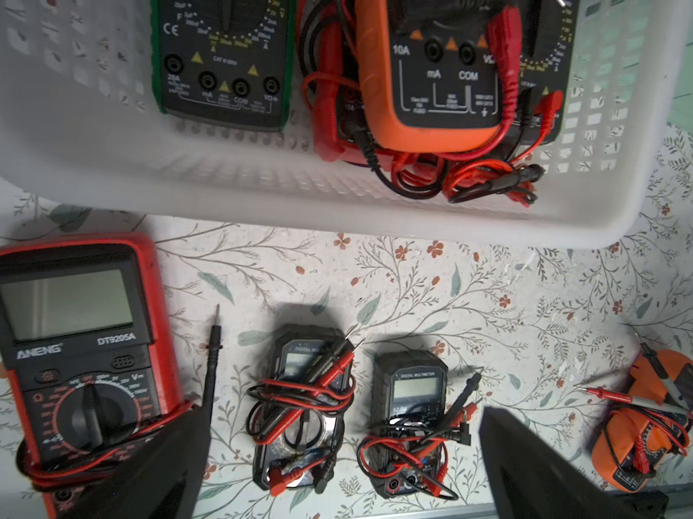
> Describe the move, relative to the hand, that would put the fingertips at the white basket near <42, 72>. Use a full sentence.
The displacement from the fingertips to the white basket near <42, 72> in the end-effector frame is 11.0 centimetres left, 9.7 centimetres up and 6.2 centimetres forward.
